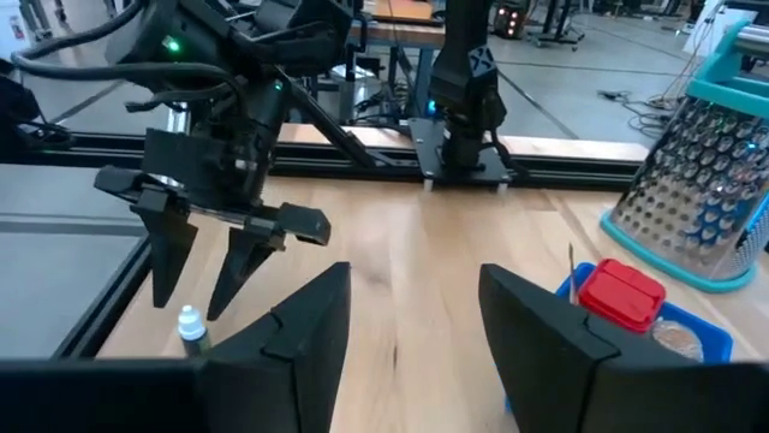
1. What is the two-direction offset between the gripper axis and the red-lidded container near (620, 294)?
Right: 15.9 cm; down: 9.5 cm
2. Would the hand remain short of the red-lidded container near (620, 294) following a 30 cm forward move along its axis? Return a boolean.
False
